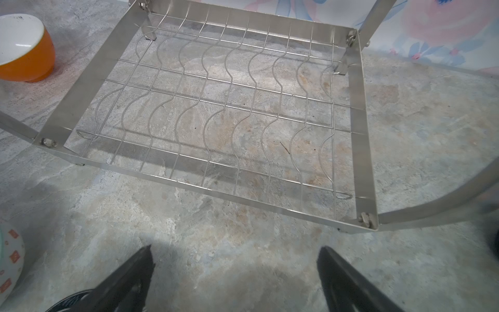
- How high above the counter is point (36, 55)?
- 0.048 meters
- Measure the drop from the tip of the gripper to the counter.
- 0.133 meters
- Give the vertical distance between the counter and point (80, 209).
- 0.000 meters
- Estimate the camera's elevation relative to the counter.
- 0.240 meters
